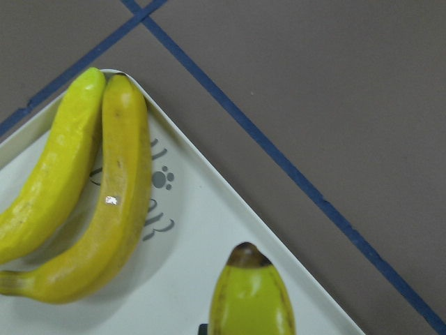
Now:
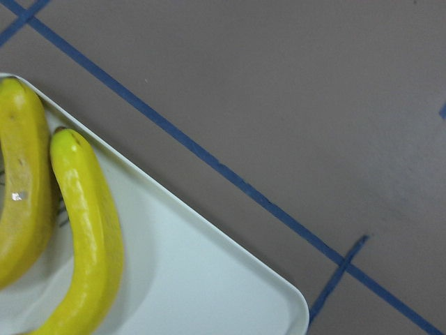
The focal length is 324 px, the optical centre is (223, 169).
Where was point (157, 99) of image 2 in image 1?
[263, 115]
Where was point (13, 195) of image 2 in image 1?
[107, 198]
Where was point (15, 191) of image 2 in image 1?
[109, 195]
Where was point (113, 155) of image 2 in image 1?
[209, 169]
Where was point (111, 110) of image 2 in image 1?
[213, 121]
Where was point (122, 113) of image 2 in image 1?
[223, 125]
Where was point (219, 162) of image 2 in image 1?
[323, 194]
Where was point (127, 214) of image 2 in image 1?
[213, 237]
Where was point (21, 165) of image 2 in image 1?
[118, 167]
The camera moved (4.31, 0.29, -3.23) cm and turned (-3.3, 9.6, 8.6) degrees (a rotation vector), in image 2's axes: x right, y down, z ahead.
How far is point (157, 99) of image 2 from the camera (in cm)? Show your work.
Match in image 1: (263, 115)
Lens distortion: small
With the camera's turn undone = (263, 115) rotated by (3.3, -9.6, -8.6) degrees = (199, 95)
Disparity in x = 199 - 157 = 42 px
Pixels from centre = 199 - 223 = -24 px
Depth = (focal length · move right - pixels from centre · move ahead) / disparity = (324 · 4.31 - (-24) · (-3.23)) / 42 = (1396.44 - 77.52) / 42 = 1318.92 / 42 = 31.4 cm
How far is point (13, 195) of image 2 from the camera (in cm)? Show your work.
Match in image 1: (107, 198)
Lens distortion: small
With the camera's turn undone = (107, 198) rotated by (3.3, -9.6, -8.6) degrees = (47, 203)
Disparity in x = 47 - 13 = 34 px
Pixels from centre = 47 - 223 = -176 px
Depth = (focal length · move right - pixels from centre · move ahead) / disparity = (324 · 4.31 - (-176) · (-3.23)) / 34 = (1396.44 - 568.48) / 34 = 827.96 / 34 = 24.4 cm
